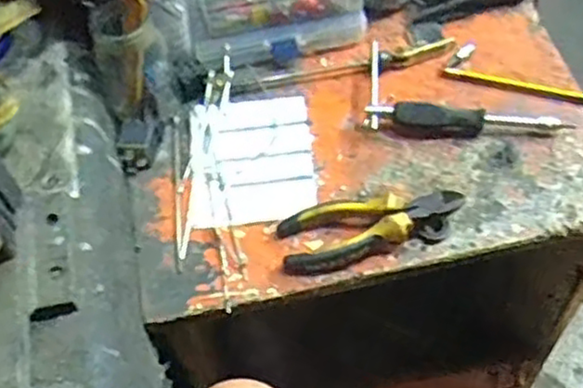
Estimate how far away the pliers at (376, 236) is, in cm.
60.4
